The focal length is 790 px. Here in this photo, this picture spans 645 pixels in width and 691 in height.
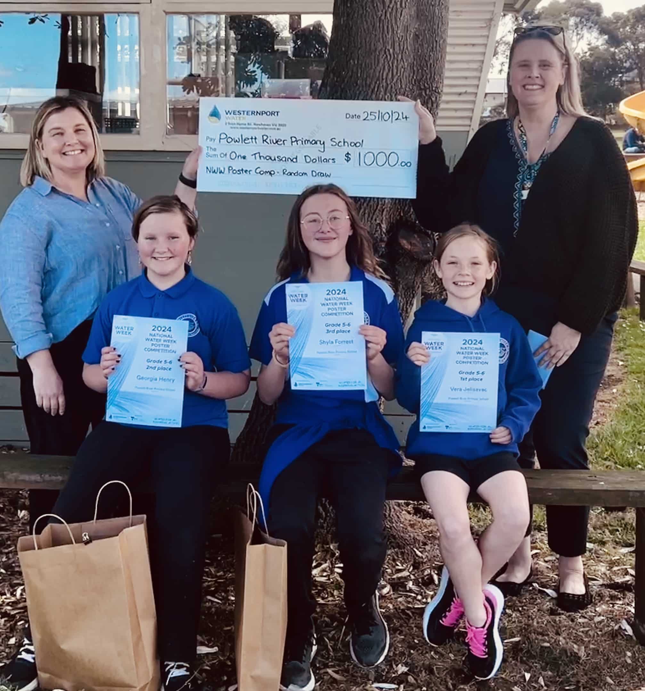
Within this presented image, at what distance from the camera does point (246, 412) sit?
5.03 m

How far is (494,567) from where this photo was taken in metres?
2.54

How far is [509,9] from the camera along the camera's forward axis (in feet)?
18.0

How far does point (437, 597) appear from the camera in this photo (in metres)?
2.73

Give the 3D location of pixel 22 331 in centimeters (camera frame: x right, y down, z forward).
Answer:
(-101, -5, 263)

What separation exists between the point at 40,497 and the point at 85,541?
0.63 m

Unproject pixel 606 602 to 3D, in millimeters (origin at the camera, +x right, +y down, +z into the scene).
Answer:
(1117, 1012, 3092)

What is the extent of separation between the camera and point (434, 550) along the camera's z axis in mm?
3533

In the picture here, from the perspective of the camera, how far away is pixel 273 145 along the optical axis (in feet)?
9.92

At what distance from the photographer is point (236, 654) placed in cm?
248

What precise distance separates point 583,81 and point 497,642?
29.5 m

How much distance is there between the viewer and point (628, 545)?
12.1 ft

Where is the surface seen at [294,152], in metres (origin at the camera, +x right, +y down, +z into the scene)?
(-0.11, -0.74, 3.03)

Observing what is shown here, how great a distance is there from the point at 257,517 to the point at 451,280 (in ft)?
3.36

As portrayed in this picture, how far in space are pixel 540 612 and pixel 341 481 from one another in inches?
42.1

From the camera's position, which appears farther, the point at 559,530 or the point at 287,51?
the point at 287,51

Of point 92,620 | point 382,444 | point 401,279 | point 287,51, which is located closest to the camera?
point 92,620

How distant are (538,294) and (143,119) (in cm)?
281

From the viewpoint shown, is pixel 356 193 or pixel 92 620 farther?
pixel 356 193

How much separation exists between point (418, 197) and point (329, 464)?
3.67ft

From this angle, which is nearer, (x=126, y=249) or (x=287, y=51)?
(x=126, y=249)

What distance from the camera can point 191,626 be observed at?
2.43 meters

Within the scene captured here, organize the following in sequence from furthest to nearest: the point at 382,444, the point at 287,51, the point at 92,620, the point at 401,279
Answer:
the point at 287,51 → the point at 401,279 → the point at 382,444 → the point at 92,620
